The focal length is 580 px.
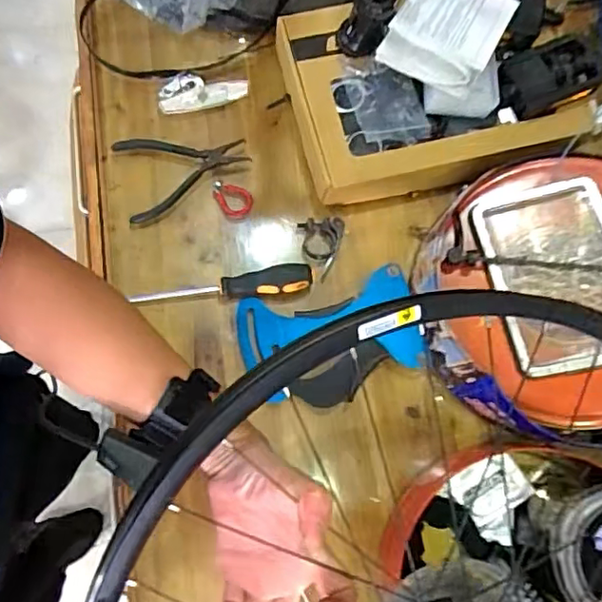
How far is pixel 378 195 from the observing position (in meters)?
0.698

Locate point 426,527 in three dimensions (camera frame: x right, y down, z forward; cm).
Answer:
(12.2, 22.5, 61.4)

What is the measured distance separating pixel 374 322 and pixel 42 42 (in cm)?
156.1

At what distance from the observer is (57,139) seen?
4.595 feet

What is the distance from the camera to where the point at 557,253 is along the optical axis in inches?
25.25

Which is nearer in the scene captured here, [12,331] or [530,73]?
[12,331]

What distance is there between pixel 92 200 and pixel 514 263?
1.629 feet

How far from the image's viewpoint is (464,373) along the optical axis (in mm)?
631

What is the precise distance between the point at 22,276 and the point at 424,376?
1.480ft

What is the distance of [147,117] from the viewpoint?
0.691 m

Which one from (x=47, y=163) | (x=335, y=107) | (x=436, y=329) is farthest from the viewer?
(x=47, y=163)

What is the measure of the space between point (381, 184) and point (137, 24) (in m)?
0.375

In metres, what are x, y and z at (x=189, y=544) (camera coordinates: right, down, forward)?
(-0.121, 0.258, 0.620)

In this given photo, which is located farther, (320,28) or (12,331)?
(320,28)

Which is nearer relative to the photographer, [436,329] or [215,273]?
[436,329]

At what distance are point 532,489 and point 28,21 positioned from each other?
1.693m

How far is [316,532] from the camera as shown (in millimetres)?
379

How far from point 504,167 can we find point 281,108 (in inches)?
10.51

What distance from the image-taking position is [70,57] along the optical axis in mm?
1461

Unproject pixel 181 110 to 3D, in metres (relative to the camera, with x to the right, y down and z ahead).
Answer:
(-0.150, -0.237, 0.695)

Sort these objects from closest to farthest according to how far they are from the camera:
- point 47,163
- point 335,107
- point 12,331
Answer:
1. point 12,331
2. point 335,107
3. point 47,163

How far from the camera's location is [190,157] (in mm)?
680

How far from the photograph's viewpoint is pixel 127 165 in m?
0.678
